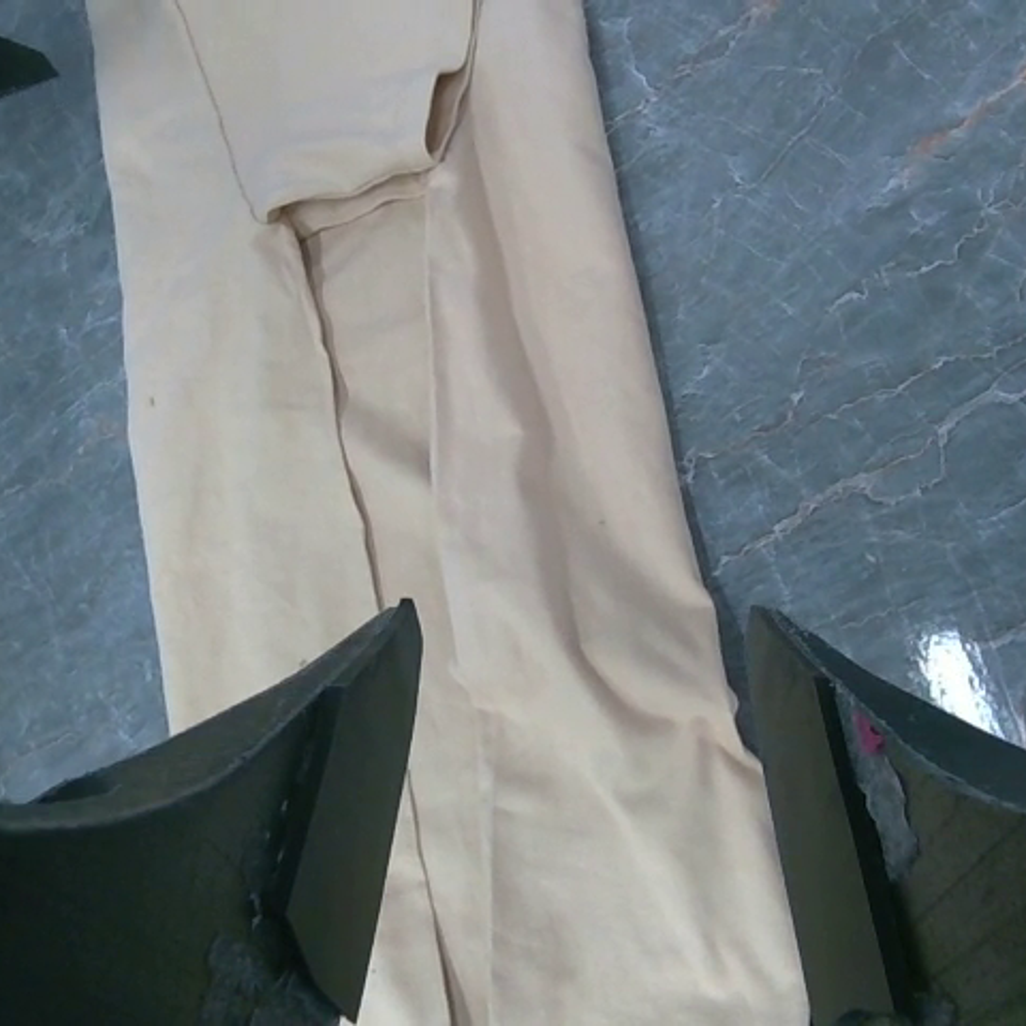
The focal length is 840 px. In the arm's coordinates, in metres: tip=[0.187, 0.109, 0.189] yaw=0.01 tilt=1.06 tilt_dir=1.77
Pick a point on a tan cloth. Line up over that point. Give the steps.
Tan cloth: pixel (394, 390)
Spot straight below the gripper: (736, 643)
Gap right in the image ≈ -0.145 m
Gap up in the image ≈ 0.113 m
Image right, in the arm's axes = (cos(yaw), sin(yaw)) = (cos(0.01), sin(0.01)) = (1.000, 0.010)
Image up, in the arm's axes = (-sin(yaw), cos(yaw)) = (-0.010, 1.000)
Move = gap right * image right + gap up * image up = -0.145 * (1.000, 0.010) + 0.113 * (-0.010, 1.000) = (-0.146, 0.112) m
New position = tip + move = (0.187, 0.109) + (-0.146, 0.112) = (0.041, 0.221) m
Distance to move = sqrt((-0.146)^2 + 0.112^2) = 0.184 m
Lined up already (within 0.02 m)? 0.184 >= 0.02, so no
